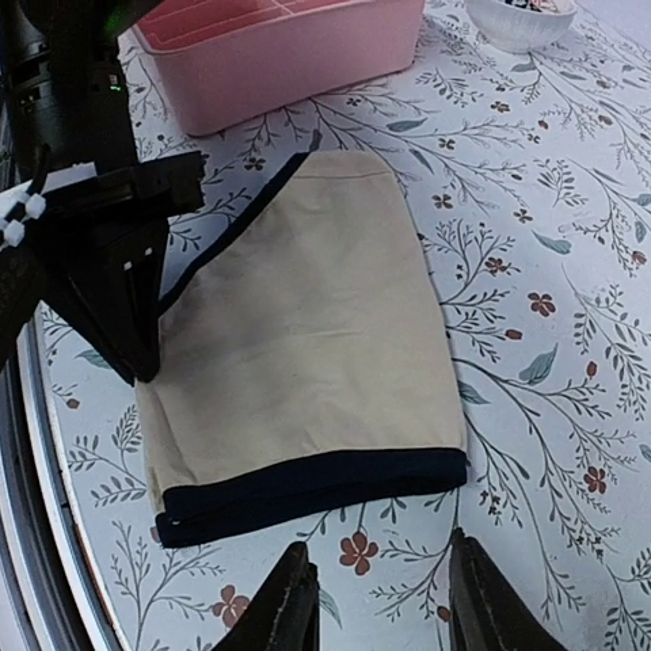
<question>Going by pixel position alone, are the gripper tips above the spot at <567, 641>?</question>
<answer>yes</answer>
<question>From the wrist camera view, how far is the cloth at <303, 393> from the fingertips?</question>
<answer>0.136 m</answer>
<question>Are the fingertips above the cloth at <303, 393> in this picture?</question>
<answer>no</answer>
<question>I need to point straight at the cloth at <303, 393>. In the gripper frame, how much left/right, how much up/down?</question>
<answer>left by 0.037 m / down by 0.039 m</answer>
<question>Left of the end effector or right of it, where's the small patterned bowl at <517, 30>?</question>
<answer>right</answer>
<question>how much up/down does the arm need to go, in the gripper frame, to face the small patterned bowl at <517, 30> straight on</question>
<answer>up by 0.182 m</answer>
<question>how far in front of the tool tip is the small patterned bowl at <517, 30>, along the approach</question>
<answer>0.385 m</answer>
